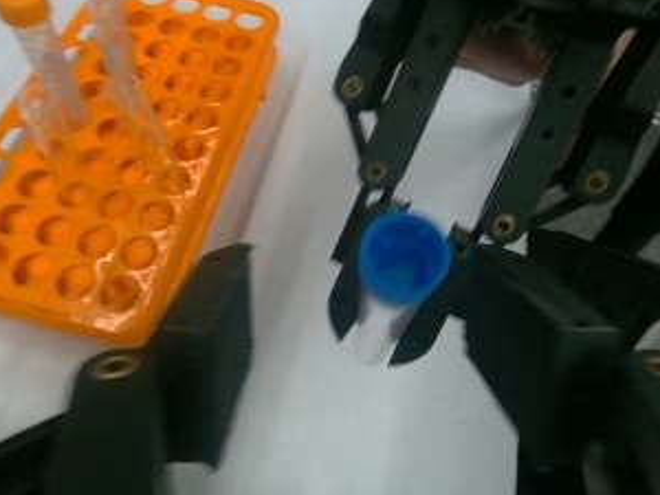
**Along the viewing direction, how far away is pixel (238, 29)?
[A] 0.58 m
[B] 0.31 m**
B

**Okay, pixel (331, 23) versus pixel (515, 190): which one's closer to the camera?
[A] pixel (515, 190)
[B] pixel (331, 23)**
A

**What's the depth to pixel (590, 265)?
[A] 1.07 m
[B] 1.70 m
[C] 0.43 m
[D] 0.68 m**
C

